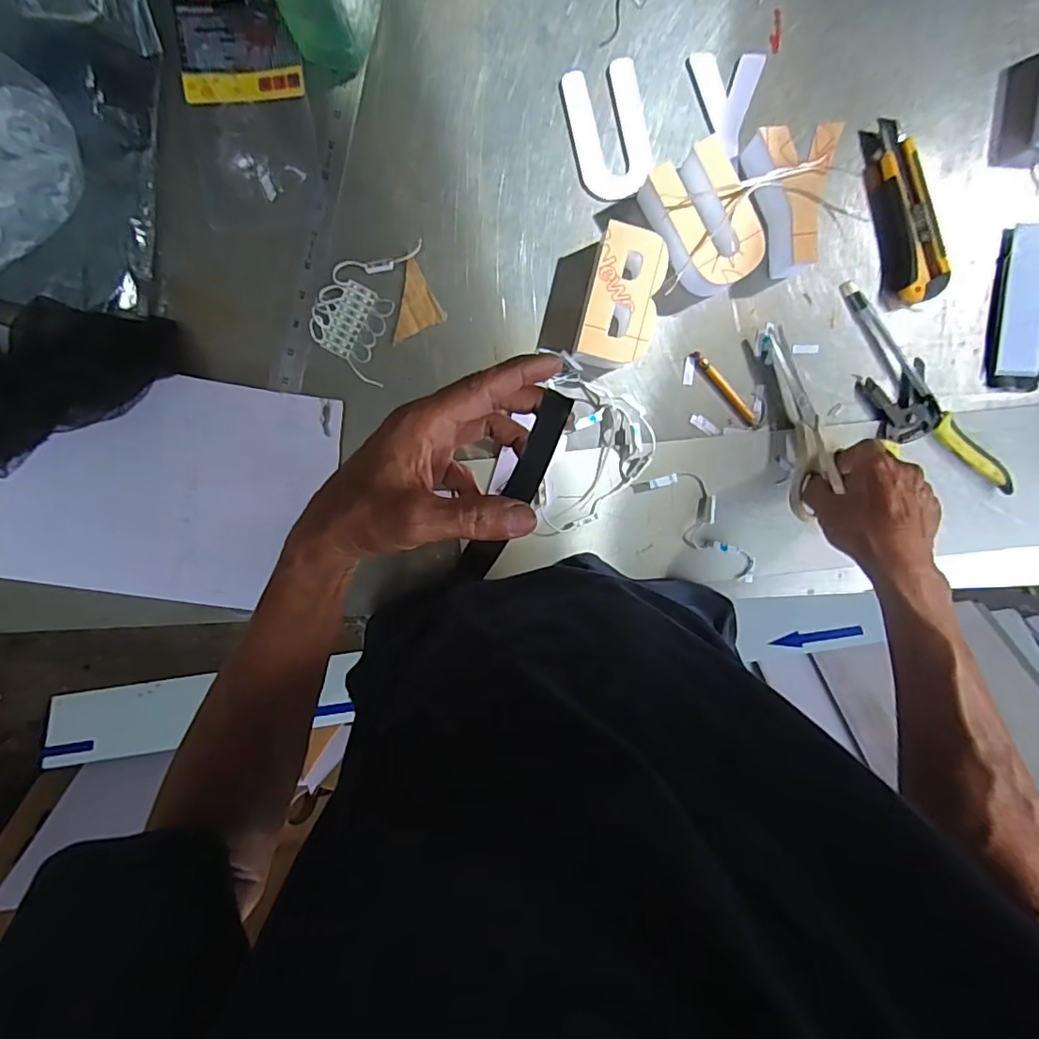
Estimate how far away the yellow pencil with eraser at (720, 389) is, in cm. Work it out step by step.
Opposite edges: (692, 352), (756, 426)
Real span parallel to the image plane ≈ 9.1 cm
Span in pixels = √((756 - 692)² + (426 - 352)²) = 98 px
Focal length ≈ 560 px
Distance from the camera = focal length × real span / span in pixels = 560 × 9.1 / 98 = 52.0 cm
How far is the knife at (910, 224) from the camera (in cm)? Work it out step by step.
Opposite edges: (891, 119), (919, 304)
Real span parallel to the image plane ≈ 16.9 cm
Span in pixels = √((919 - 891)² + (304 - 119)²) = 187 px
Distance from the camera = focal length × real span / span in pixels = 560 × 16.9 / 187 = 50.6 cm
